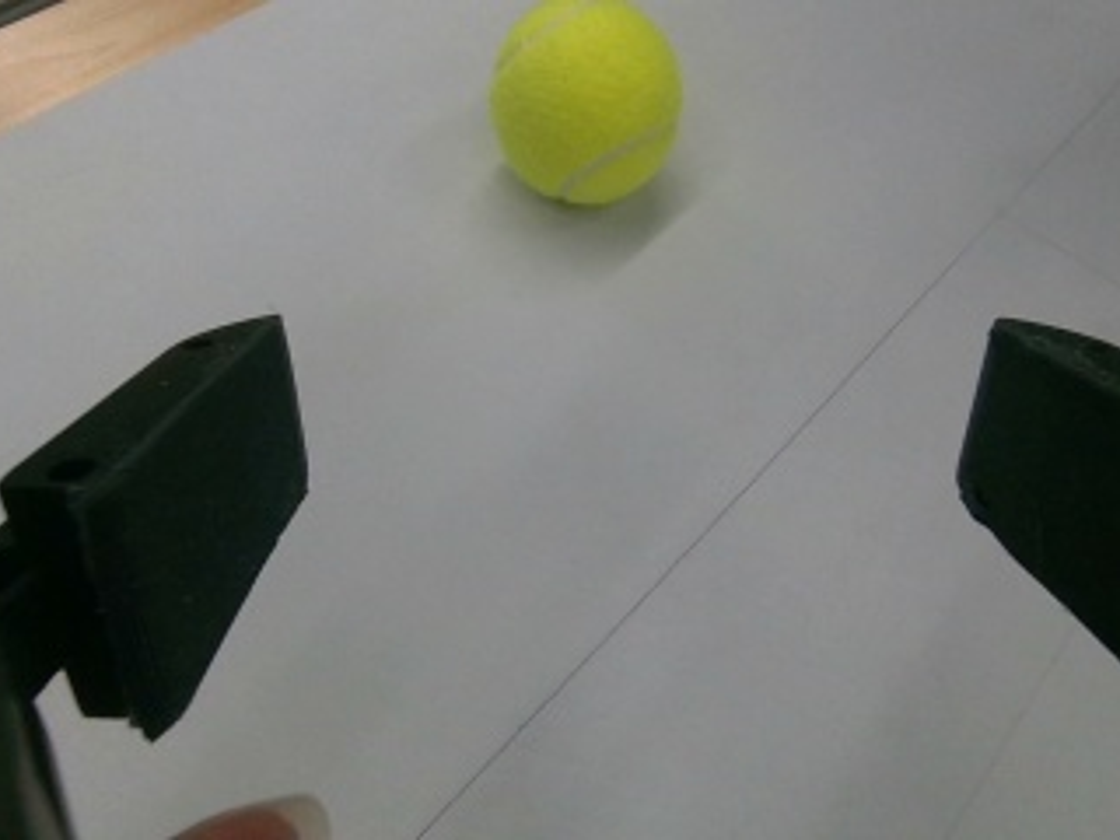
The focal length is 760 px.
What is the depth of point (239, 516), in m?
0.082
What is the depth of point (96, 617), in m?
0.065
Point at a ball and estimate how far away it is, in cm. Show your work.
Location: (589, 92)
Edge pixels: (488, 103), (680, 103)
Span in pixels = 680 - 488 = 192 px
Actual span ≈ 6.3 cm
Distance from the camera = focal length * actual span / span in pixels = 760 * 6.3 / 192 = 24.9 cm
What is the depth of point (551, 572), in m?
0.212
